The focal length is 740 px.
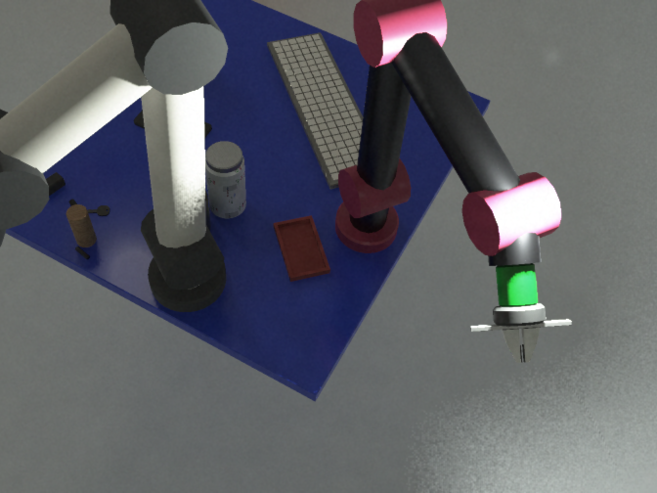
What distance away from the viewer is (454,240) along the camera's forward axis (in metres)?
2.57

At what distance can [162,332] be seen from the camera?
2297 millimetres

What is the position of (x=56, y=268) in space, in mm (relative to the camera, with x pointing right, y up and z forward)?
(-888, -72, 2396)

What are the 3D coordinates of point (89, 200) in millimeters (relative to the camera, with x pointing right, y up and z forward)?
(-461, 90, 1417)

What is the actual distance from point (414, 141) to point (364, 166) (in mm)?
354

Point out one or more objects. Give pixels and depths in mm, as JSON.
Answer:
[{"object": "tray", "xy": [301, 248], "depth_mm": 1385}, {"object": "cylinder", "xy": [81, 225], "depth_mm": 1301}, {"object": "jar", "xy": [226, 179], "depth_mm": 1310}, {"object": "keyboard", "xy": [320, 101], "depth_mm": 1581}]

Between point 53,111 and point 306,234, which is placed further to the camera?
point 306,234

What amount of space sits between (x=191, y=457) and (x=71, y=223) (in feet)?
3.35

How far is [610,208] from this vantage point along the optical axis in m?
2.69

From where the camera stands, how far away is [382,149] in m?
1.19

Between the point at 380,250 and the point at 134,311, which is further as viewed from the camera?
the point at 134,311

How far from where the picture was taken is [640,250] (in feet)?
8.52

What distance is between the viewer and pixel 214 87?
1.61m

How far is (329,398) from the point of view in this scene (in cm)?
221.4

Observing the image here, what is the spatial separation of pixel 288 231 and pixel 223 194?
0.15 m

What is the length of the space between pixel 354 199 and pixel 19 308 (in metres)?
1.47

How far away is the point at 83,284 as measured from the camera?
2371mm

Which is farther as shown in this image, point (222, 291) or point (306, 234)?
point (306, 234)
